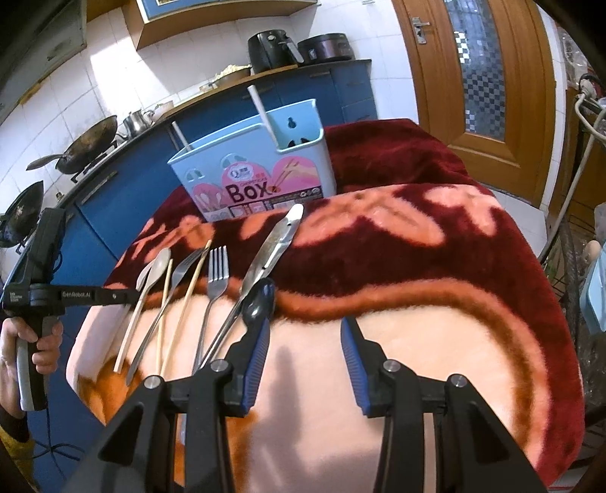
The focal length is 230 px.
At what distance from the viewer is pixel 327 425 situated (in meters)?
0.102

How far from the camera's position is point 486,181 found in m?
1.026

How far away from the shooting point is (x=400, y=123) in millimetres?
380

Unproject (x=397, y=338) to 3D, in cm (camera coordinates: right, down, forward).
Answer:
(5.6, 4.4, 12.5)

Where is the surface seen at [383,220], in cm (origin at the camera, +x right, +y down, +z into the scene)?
(7.3, -3.9, 20.1)

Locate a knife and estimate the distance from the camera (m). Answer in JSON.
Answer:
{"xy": [277, 243], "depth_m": 0.211}

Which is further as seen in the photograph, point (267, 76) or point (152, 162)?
point (267, 76)

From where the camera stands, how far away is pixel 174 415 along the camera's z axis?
0.203 ft

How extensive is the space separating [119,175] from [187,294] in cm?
61.7

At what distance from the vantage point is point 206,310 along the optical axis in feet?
0.607

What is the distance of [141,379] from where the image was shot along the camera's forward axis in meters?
0.150

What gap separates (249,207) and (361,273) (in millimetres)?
173

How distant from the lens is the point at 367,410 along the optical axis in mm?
63

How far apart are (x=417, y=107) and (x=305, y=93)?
0.722 meters

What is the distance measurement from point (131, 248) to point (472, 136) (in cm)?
157.6

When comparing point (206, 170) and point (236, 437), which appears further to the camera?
point (206, 170)

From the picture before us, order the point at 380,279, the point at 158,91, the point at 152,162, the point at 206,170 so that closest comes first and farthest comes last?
the point at 380,279, the point at 206,170, the point at 152,162, the point at 158,91

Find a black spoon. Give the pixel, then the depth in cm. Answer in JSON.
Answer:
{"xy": [260, 303], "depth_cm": 15.8}

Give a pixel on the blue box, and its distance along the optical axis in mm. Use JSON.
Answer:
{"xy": [261, 178], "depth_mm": 244}

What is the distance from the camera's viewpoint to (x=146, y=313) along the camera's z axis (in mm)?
209
